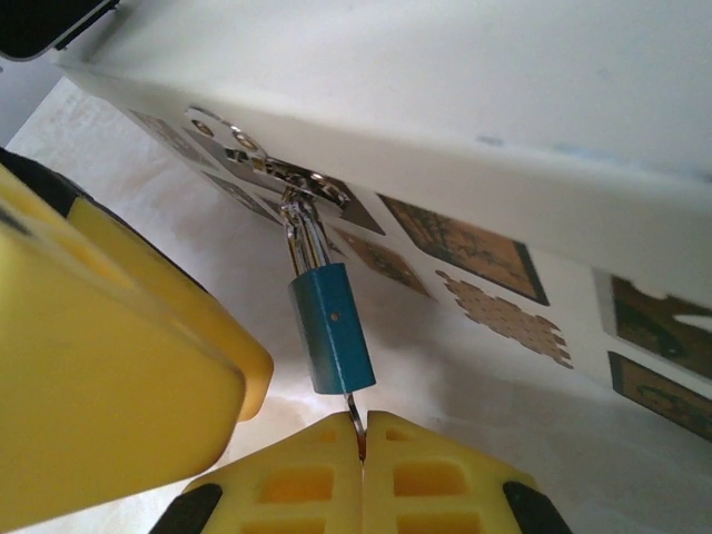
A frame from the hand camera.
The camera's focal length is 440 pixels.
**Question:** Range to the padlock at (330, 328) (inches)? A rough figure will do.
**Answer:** Roughly 3 inches.

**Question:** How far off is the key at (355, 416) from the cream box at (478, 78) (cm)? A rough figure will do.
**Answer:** Roughly 6 centimetres.

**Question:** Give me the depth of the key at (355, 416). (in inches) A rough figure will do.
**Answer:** Approximately 3 inches.

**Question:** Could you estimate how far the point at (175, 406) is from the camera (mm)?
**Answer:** I'd estimate 57 millimetres.

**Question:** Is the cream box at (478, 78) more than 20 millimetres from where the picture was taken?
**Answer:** Yep

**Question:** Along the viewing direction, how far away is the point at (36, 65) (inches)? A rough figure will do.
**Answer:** Roughly 21 inches.

